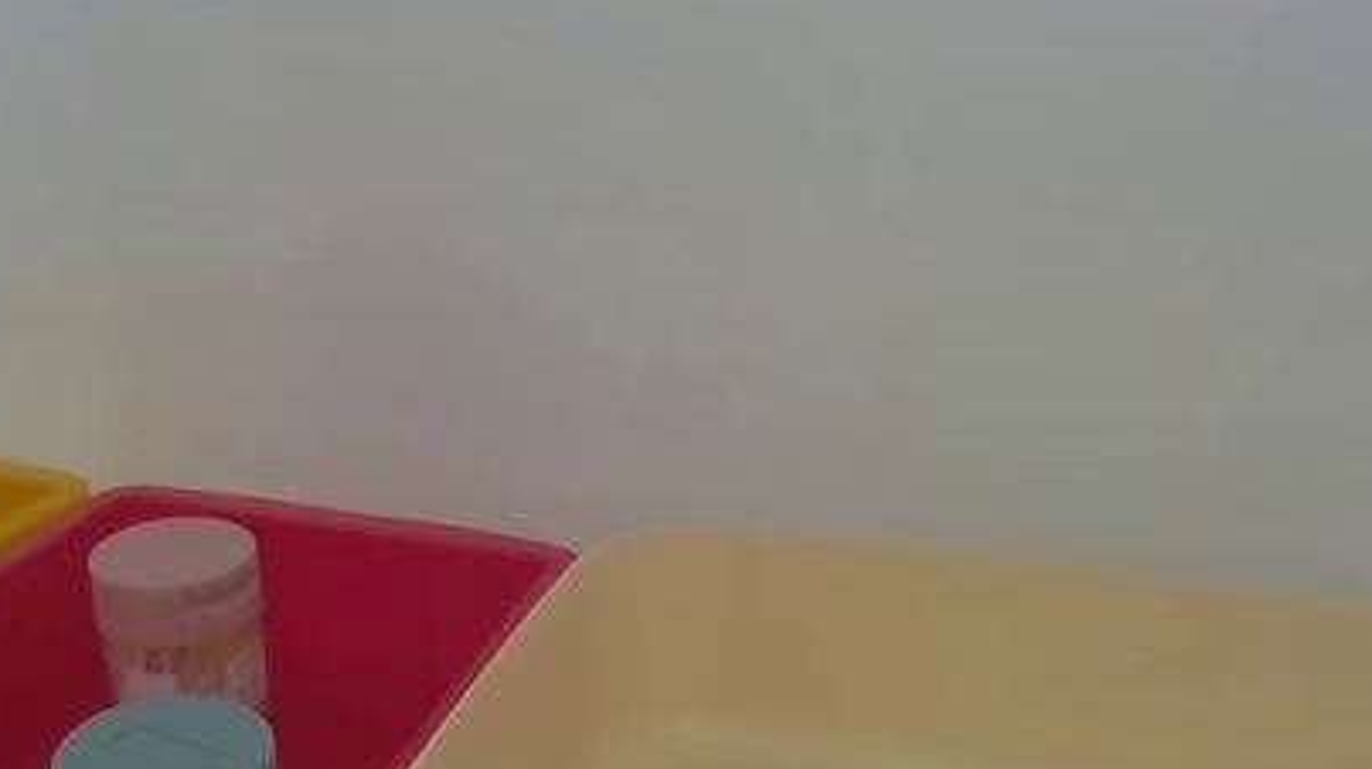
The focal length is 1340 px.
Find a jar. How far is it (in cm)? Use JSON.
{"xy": [178, 600], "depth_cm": 38.1}
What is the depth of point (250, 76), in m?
0.507
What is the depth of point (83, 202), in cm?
55.3
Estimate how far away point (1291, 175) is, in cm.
40.5
